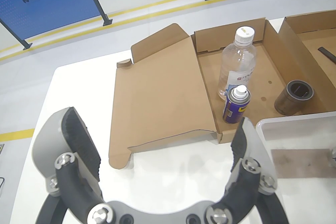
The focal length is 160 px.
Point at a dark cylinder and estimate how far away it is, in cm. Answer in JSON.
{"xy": [292, 96], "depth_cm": 31.0}
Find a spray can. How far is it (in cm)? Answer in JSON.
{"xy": [237, 104], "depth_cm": 30.7}
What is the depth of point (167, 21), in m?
2.025
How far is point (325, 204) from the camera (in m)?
0.267
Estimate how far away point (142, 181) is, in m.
0.362
